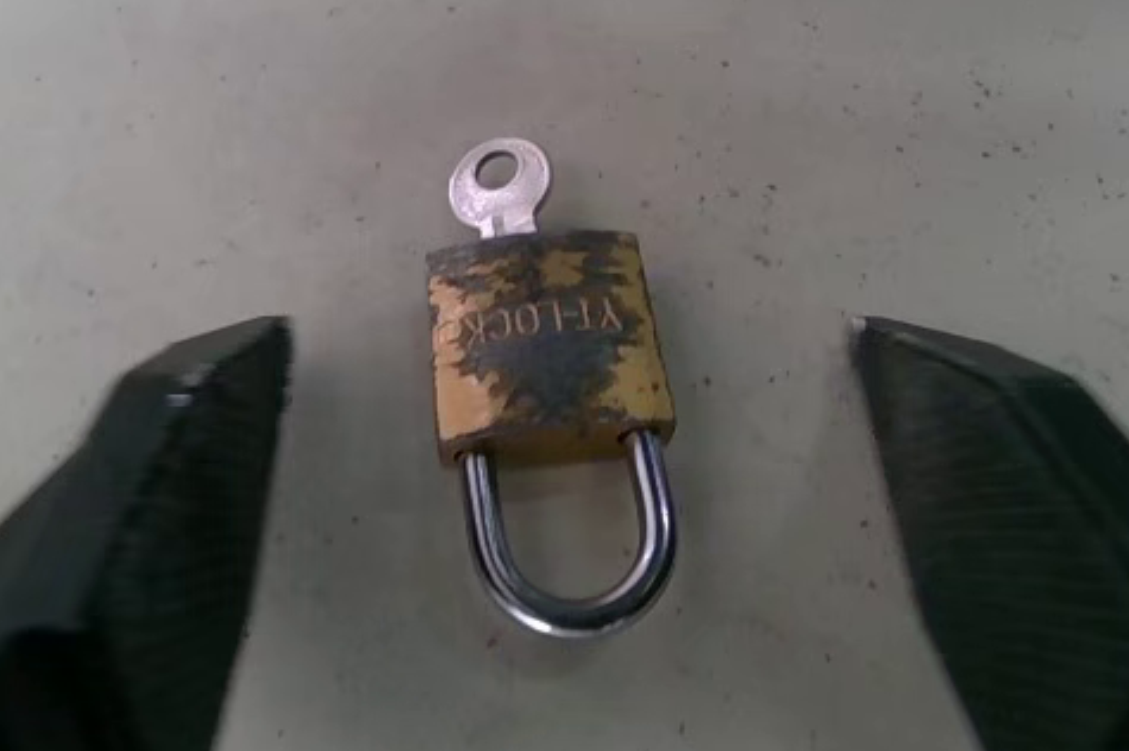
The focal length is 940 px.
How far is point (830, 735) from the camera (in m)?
0.08
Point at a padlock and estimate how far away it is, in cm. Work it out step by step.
Pixel: (545, 338)
Edge pixels: (437, 393), (667, 380)
Size in the image = sqrt((667 - 437)^2 + (393 - 380)^2) = 230 px
True size: about 2.2 cm
Distance from the camera = focal length * true size / size in the image = 940 * 2.2 / 230 = 9.0 cm
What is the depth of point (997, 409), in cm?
7.5
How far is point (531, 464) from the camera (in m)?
0.10
